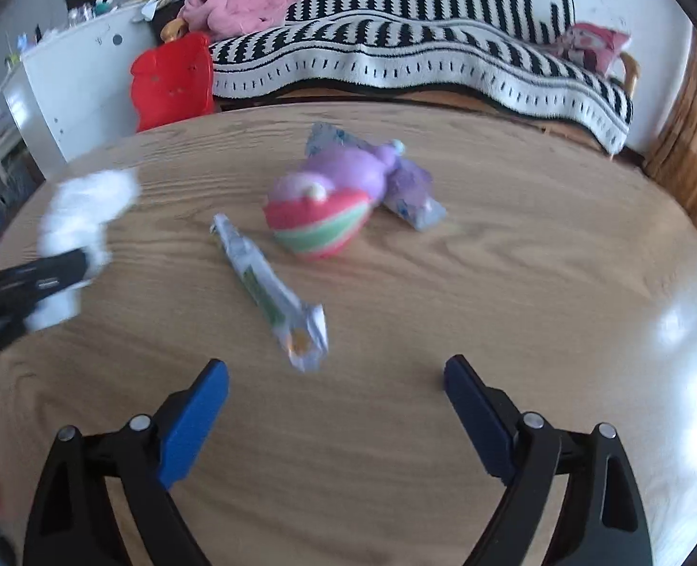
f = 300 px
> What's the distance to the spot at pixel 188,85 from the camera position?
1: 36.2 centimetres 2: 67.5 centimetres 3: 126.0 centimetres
2
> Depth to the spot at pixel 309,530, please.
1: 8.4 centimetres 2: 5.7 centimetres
1
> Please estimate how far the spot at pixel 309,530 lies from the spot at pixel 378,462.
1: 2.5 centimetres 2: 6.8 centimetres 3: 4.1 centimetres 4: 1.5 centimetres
3
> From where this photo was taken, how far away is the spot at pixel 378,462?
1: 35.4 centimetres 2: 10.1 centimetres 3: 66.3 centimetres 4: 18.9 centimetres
2
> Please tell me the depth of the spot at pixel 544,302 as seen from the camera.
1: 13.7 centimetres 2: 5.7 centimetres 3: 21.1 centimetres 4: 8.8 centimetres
1
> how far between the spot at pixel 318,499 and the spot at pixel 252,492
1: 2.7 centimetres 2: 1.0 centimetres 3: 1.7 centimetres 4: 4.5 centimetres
1
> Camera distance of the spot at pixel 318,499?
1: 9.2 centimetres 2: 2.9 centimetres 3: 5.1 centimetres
1
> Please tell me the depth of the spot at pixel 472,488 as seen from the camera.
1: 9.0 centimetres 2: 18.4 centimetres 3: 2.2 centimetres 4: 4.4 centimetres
1
